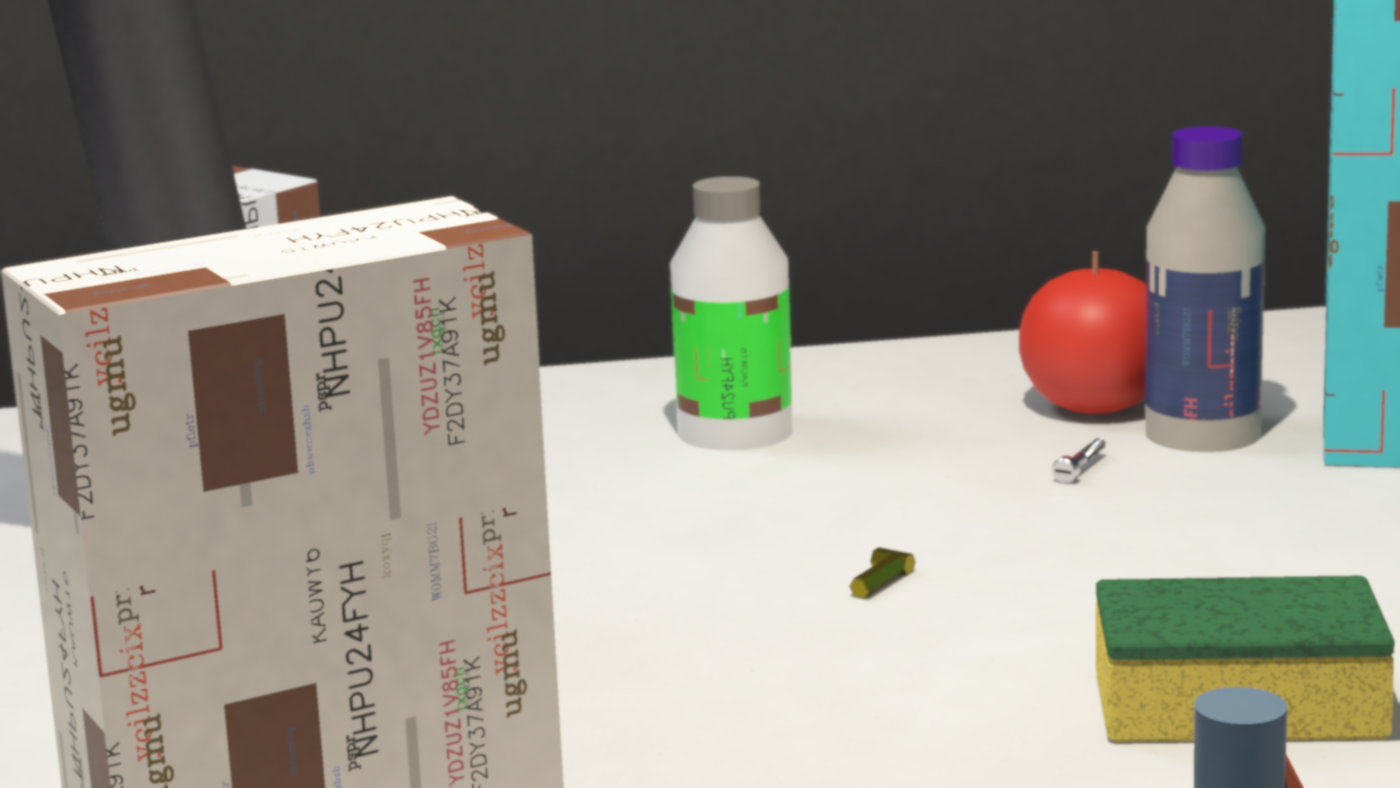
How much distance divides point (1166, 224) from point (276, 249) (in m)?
0.514

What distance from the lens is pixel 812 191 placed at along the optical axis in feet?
5.118

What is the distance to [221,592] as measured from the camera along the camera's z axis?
867 mm

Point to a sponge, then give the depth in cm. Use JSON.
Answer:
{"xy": [1243, 644], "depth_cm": 98.3}

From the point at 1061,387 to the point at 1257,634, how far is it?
34.5 cm

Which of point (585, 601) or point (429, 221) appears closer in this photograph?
point (429, 221)

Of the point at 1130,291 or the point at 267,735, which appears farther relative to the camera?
the point at 1130,291

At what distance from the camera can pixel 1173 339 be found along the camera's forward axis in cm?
127.7

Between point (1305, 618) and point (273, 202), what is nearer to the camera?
point (1305, 618)

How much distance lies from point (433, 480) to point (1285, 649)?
30.2 cm

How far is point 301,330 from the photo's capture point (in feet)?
2.816

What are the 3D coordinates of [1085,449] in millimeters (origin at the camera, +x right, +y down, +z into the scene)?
(170, 24, 1271)

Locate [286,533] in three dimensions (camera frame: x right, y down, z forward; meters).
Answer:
(-0.125, 0.042, 0.873)

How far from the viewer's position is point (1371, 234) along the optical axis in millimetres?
1227

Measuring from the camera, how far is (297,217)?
131.4 cm

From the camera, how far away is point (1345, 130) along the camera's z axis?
3.990ft

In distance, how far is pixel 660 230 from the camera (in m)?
1.555

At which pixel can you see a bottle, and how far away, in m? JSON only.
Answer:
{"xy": [1205, 300], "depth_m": 1.265}

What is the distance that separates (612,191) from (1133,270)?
29.5 centimetres
